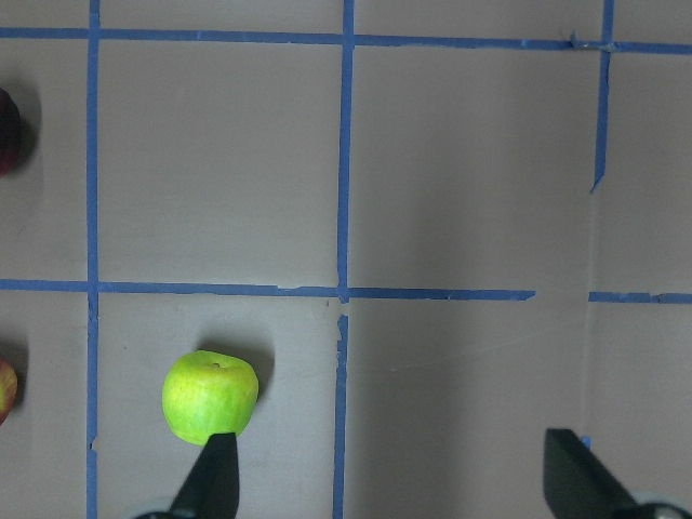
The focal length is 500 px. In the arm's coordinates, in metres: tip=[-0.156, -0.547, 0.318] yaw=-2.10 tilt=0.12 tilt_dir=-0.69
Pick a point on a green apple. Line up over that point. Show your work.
Green apple: pixel (210, 388)
Where the gripper would land: (358, 322)
Gap right in the picture: about -0.127 m
Gap up in the picture: about -0.045 m
Picture right, in the arm's axes = (cos(yaw), sin(yaw)) = (cos(-2.10), sin(-2.10)) = (-0.505, -0.863)
Picture up, in the arm's axes = (-sin(yaw), cos(yaw)) = (0.863, -0.505)
Move = gap right * picture right + gap up * picture up = -0.127 * (-0.505, -0.863) + (-0.045) * (0.863, -0.505) = (0.025, 0.132) m
Goal = tip + move = (-0.156, -0.547) + (0.025, 0.132) = (-0.131, -0.415) m
Length of the move = sqrt(0.025^2 + 0.132^2) = 0.134 m
Lined up before moving (within 0.02 m)? 0.134 >= 0.02, so no
